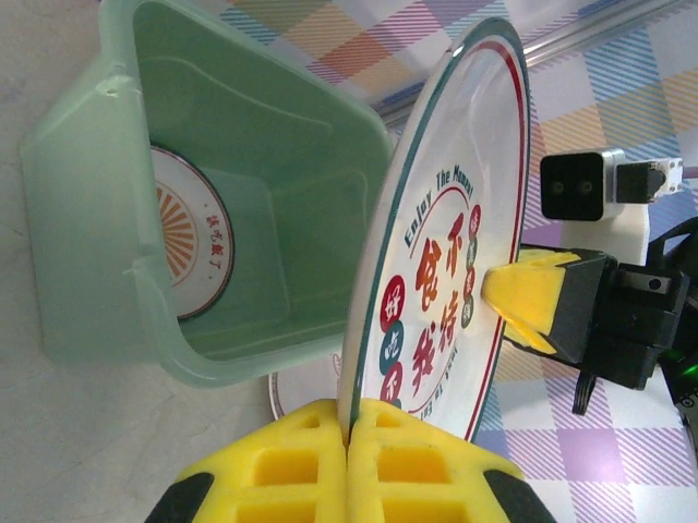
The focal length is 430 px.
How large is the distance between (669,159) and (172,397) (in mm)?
443

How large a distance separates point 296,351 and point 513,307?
0.15 m

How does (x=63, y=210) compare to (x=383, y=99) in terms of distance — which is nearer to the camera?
(x=63, y=210)

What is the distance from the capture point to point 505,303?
0.21 metres

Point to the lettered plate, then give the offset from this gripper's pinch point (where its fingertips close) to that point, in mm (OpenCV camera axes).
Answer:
(447,240), offset (37, -43, 62)

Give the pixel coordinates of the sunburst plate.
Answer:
(192,245)

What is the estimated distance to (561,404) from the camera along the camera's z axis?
0.73 meters

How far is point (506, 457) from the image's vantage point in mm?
780

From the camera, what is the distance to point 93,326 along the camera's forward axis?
28.2cm

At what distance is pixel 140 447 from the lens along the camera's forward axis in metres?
0.39

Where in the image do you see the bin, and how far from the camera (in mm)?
[98, 250], 266 mm

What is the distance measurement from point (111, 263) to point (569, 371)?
72.3 cm

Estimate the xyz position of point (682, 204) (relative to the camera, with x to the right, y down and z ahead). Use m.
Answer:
(0.496, -0.086, 0.620)

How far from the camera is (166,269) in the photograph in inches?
8.99

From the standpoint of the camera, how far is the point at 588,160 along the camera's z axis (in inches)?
9.76

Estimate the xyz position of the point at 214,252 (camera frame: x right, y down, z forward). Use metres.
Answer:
(-0.141, -0.012, 0.471)

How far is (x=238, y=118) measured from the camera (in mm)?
430

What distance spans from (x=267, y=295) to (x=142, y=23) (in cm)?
36.0

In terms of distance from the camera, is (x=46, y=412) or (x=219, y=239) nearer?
(x=46, y=412)

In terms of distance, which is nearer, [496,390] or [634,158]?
[634,158]
